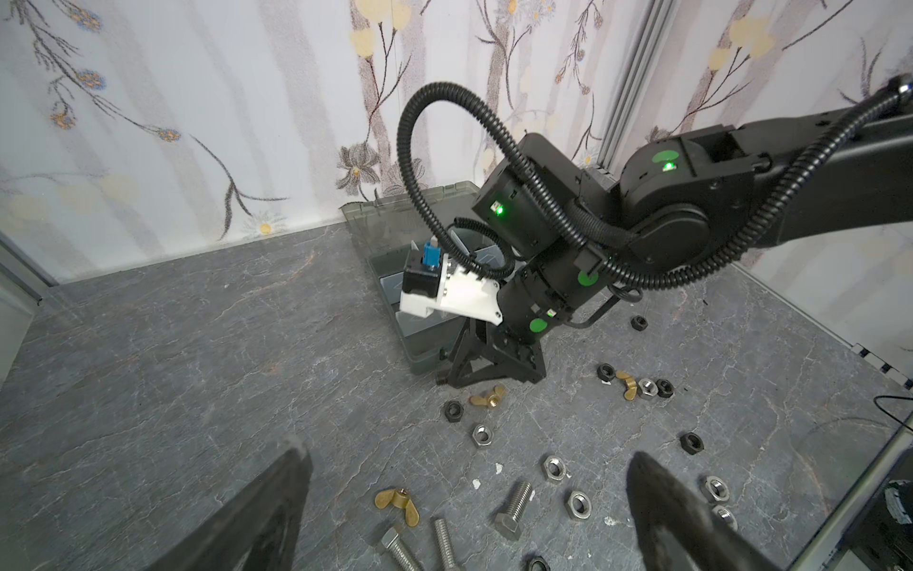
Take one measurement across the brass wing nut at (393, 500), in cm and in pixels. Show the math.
Physical span ≈ 4.4 cm
Edge pixels: (380, 492), (418, 514)
Span in pixels = √((418 - 380)² + (514 - 492)²) = 44 px
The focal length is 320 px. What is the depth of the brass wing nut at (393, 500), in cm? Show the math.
Distance = focal length · physical span / span in pixels = 320 · 4.4 / 44 = 32.0 cm
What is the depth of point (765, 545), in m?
0.332
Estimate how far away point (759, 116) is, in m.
0.624
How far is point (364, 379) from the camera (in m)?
0.418
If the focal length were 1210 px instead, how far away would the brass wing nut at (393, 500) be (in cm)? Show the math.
Distance = focal length · physical span / span in pixels = 1210 · 4.4 / 44 = 121.0 cm
